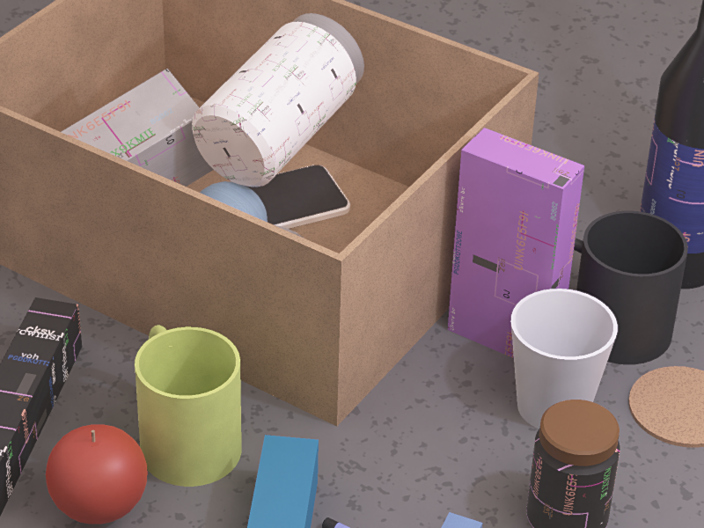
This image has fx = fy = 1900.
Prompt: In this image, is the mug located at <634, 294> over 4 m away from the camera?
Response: No

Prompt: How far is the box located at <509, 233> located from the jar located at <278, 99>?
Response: ~0.22 m

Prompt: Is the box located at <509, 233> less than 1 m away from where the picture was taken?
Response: No

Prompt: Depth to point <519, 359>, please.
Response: ~1.47 m

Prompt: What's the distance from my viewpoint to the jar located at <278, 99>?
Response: ~1.54 m

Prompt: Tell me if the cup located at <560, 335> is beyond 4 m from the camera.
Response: No

